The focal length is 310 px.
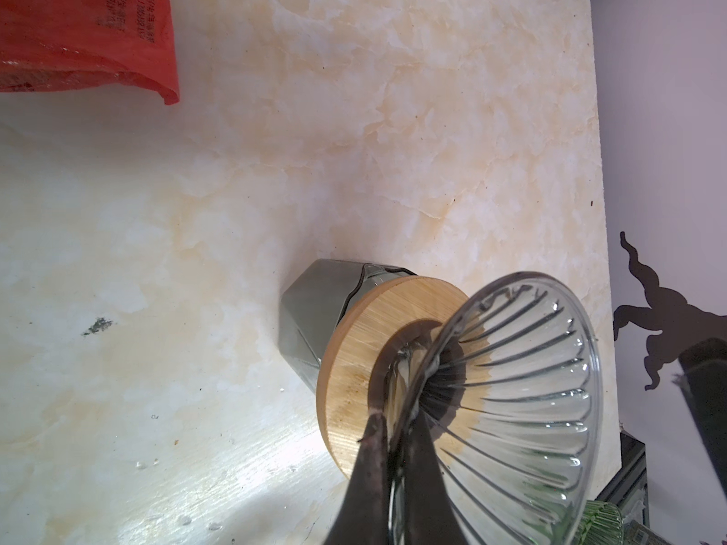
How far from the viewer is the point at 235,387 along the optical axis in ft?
0.71

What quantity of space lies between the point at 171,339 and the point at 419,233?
0.650 ft

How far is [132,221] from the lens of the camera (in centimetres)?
18.9

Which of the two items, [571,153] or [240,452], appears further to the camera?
[571,153]

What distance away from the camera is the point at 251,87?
0.21 m

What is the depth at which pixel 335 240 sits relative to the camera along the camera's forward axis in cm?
24.1

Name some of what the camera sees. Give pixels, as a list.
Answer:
- glass dripper (517,402)

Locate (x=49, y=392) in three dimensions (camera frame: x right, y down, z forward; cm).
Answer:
(-16.3, 5.9, 17.9)

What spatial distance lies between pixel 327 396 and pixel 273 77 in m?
0.20

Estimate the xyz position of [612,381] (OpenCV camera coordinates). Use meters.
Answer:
(0.390, 0.160, 0.448)

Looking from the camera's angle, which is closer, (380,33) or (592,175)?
(380,33)

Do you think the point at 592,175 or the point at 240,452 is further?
the point at 592,175

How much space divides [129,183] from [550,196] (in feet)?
1.34

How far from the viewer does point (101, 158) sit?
18.1 cm

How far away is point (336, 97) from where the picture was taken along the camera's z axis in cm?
23.5

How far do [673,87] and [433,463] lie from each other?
0.57m

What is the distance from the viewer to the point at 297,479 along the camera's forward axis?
240mm

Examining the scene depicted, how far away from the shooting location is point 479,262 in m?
0.31
